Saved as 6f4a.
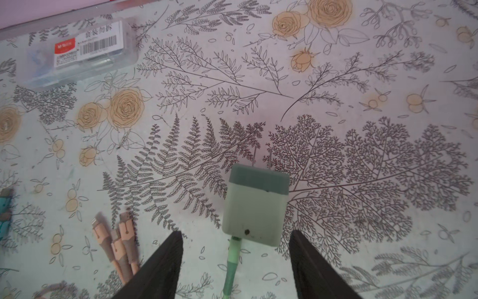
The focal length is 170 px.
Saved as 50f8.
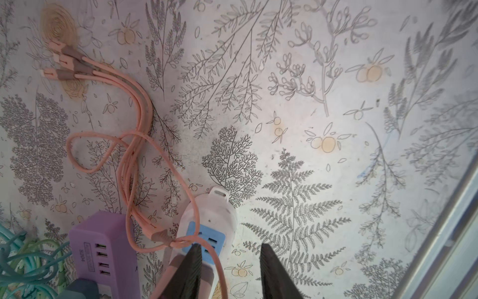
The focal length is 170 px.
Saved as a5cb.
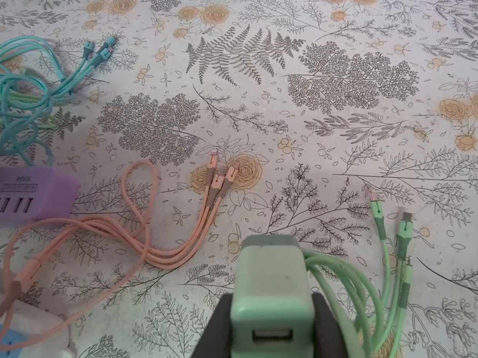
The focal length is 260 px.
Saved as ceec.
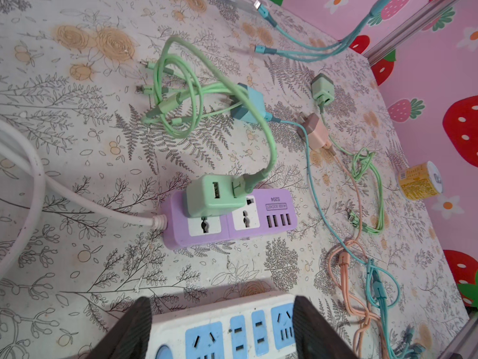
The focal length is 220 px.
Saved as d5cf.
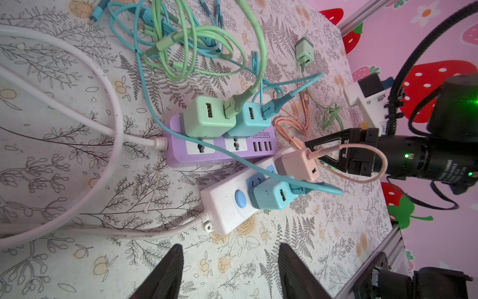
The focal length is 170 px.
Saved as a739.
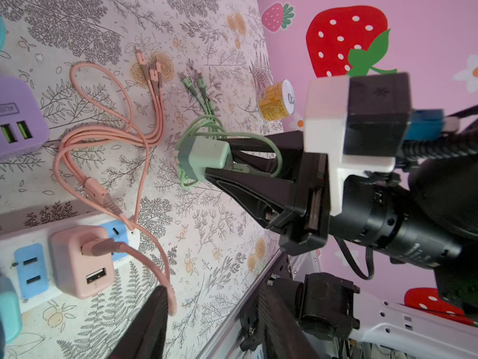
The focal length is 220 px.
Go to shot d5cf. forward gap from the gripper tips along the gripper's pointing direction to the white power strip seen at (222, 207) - 8 cm
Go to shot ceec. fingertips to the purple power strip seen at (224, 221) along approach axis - 12 cm
